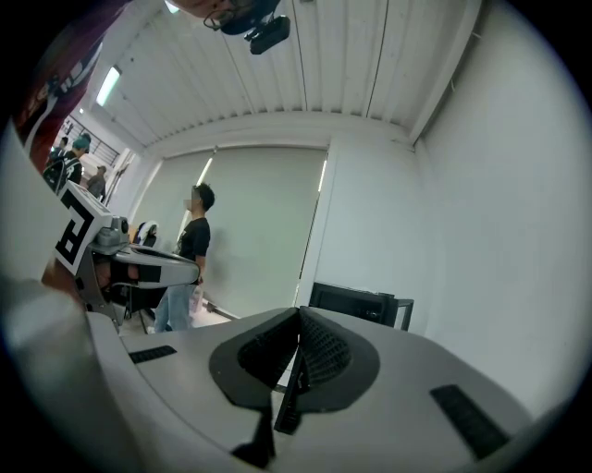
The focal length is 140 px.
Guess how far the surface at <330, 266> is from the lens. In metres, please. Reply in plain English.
I'd estimate 1.06 m.
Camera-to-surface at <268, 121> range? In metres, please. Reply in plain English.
It's roughly 1.52 m from the lens.
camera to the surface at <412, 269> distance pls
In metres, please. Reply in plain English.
It's about 0.94 m away.
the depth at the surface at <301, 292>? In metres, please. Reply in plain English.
It's roughly 1.05 m from the lens.
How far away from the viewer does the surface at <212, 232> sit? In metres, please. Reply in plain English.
1.43 m or so.
